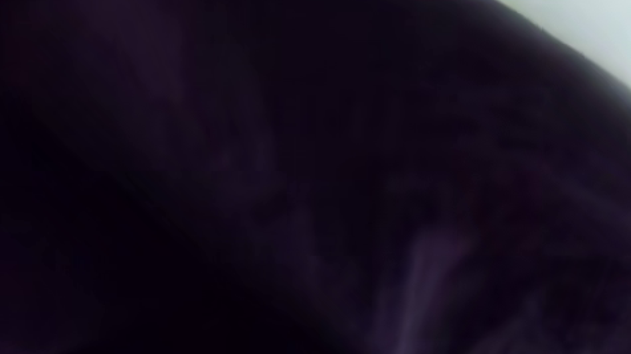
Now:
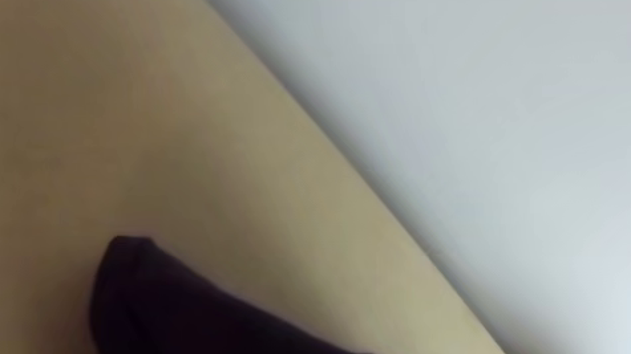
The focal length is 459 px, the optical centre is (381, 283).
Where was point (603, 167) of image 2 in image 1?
out of view
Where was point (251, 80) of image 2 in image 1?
out of view
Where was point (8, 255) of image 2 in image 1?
out of view
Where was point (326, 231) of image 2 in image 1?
out of view
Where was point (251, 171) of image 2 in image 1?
out of view
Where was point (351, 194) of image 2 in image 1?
out of view
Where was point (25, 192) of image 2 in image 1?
out of view
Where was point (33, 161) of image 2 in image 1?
out of view
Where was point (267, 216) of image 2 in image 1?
out of view
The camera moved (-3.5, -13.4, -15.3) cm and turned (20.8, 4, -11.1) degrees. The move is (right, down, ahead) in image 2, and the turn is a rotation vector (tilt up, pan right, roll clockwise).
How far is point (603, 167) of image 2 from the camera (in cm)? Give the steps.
In image 1: out of view, so can't triangulate
Estimated depth ≈ 45.8 cm
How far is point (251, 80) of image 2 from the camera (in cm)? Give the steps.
In image 1: out of view, so can't triangulate
Estimated depth ≈ 34.0 cm
